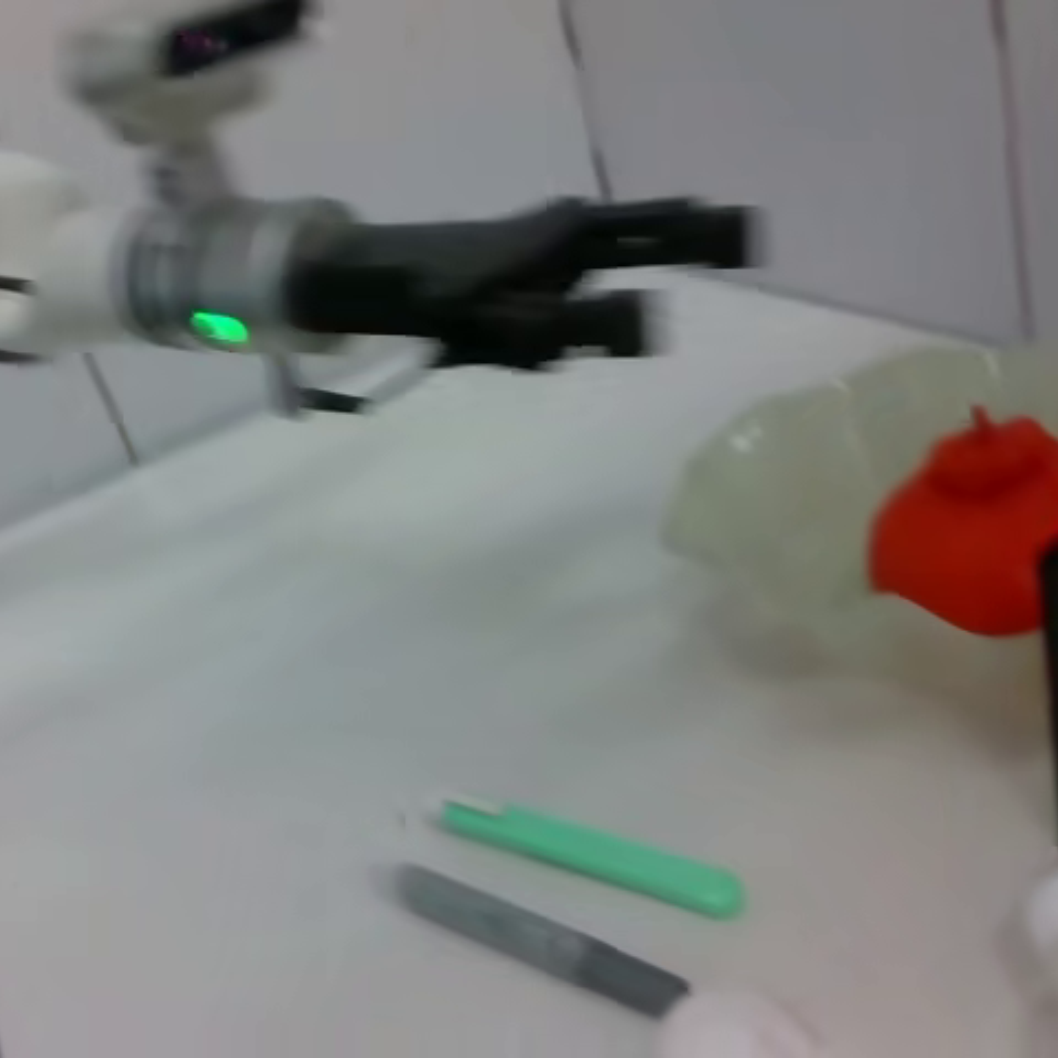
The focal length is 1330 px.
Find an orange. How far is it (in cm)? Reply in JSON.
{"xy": [981, 523], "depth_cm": 48.9}
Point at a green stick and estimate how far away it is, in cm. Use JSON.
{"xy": [596, 858], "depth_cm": 45.4}
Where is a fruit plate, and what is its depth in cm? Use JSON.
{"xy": [779, 510], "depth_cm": 58.6}
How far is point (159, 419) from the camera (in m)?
0.955
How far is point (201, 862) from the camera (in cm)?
52.8
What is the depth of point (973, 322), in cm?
72.3
